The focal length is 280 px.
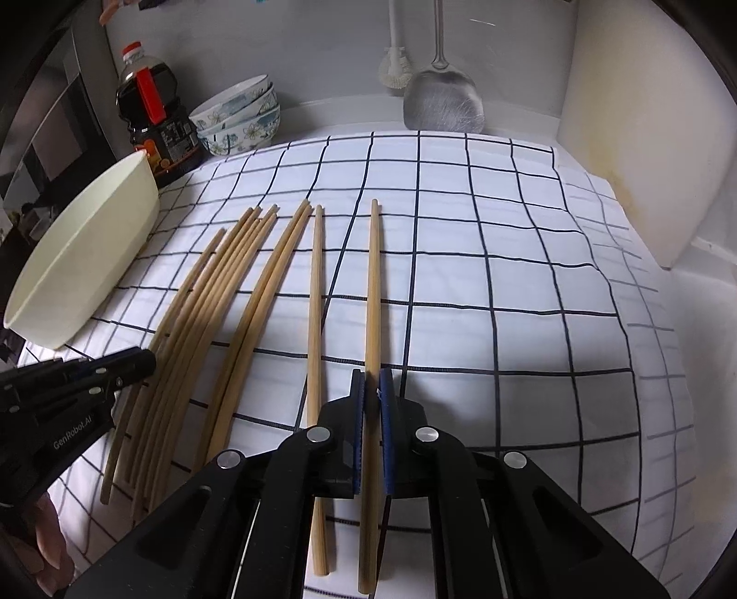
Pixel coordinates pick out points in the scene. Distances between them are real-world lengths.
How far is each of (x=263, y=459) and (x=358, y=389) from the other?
0.147ft

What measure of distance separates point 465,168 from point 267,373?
0.761 feet

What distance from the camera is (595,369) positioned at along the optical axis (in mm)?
119

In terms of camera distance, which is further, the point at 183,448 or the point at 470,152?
the point at 470,152

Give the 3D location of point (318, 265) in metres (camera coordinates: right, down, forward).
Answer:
(-0.033, -0.031, 0.178)

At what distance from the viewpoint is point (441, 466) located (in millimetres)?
61

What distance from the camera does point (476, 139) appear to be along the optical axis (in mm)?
226

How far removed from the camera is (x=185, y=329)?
0.514ft

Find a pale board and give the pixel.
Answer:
[640, 129]

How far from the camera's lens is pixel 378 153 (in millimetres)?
240

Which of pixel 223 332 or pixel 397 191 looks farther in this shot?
pixel 397 191

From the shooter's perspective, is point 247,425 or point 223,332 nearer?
point 247,425

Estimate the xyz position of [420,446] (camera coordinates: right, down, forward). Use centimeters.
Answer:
(1.4, 3.6, 7.0)

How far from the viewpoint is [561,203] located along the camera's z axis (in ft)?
0.66

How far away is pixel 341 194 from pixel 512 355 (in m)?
0.18

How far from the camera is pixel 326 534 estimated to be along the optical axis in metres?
0.09

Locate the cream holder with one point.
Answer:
[83, 267]

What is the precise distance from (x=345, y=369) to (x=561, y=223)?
7.97 inches

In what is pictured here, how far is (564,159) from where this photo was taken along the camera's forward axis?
0.889 feet
